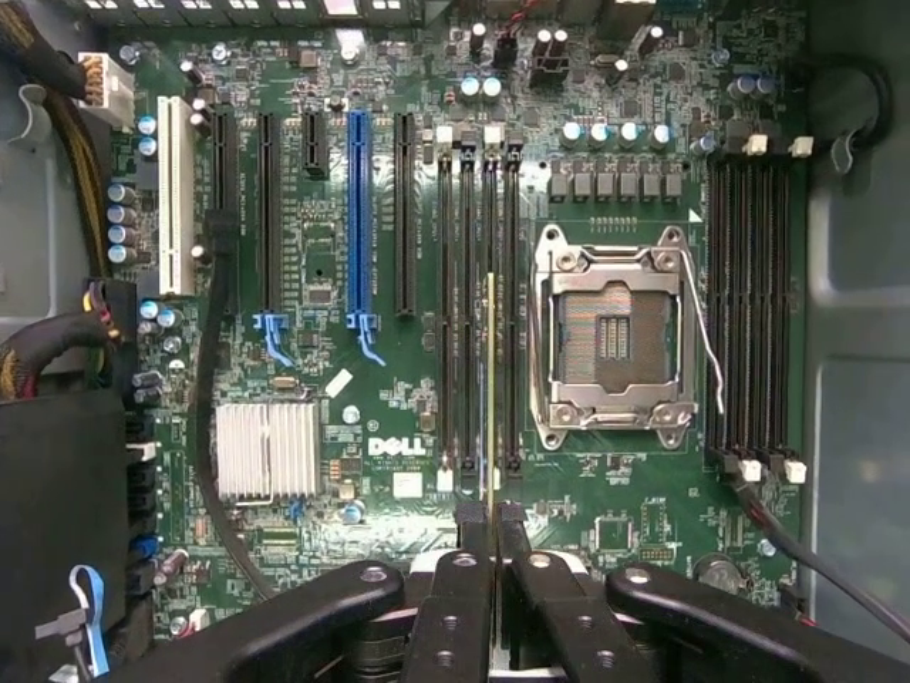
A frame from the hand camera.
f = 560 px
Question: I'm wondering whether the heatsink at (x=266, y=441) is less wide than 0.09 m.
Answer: yes

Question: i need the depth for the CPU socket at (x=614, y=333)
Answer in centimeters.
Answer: roughly 25.6 cm

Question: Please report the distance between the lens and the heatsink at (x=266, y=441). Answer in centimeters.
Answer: roughly 25.2 cm

